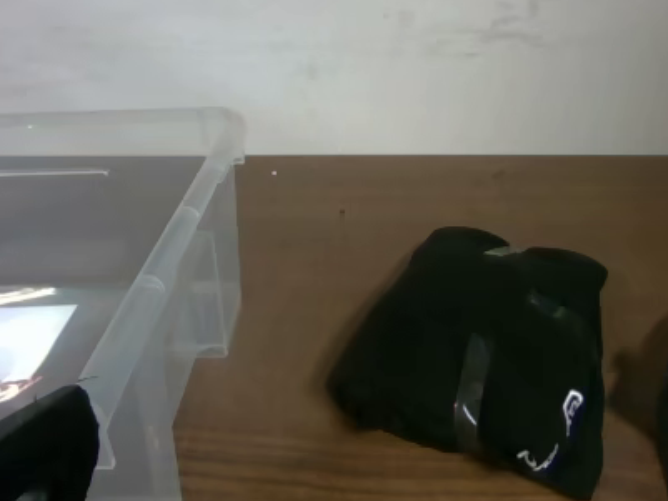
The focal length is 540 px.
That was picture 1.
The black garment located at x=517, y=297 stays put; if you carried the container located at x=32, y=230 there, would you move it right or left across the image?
Right
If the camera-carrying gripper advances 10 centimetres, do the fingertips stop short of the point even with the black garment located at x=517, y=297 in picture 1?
Yes
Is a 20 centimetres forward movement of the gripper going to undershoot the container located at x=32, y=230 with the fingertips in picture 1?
Yes
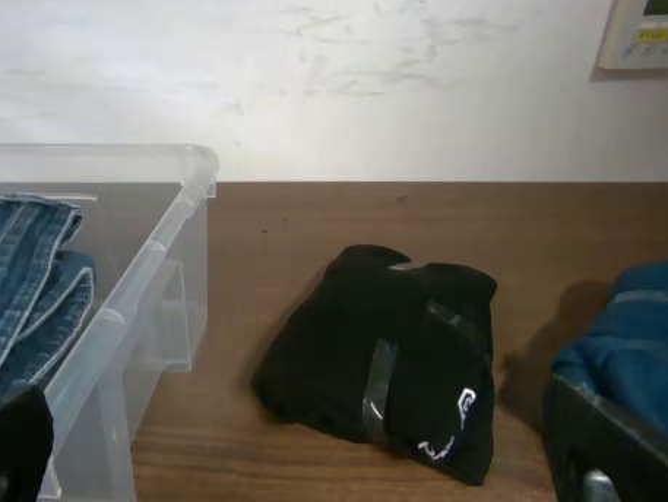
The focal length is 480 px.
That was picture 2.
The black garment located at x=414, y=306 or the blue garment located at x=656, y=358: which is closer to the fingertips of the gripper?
The black garment
